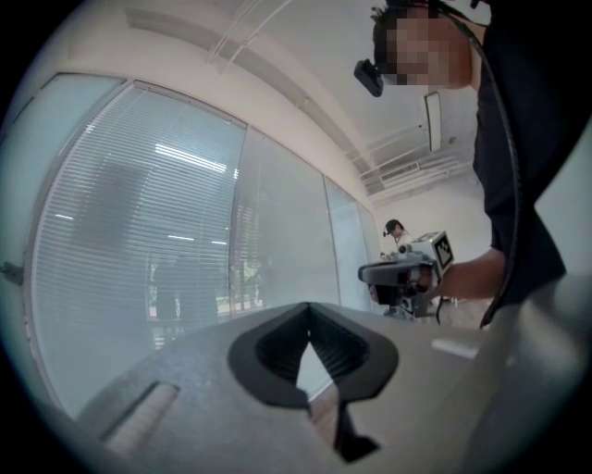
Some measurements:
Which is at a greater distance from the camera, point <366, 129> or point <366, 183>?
point <366, 183>
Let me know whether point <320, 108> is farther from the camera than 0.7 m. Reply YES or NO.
YES
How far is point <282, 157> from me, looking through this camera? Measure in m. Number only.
1.16
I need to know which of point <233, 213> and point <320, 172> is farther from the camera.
point <320, 172>
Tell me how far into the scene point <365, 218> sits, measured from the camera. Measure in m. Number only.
2.46
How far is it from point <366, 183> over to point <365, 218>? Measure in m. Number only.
1.19
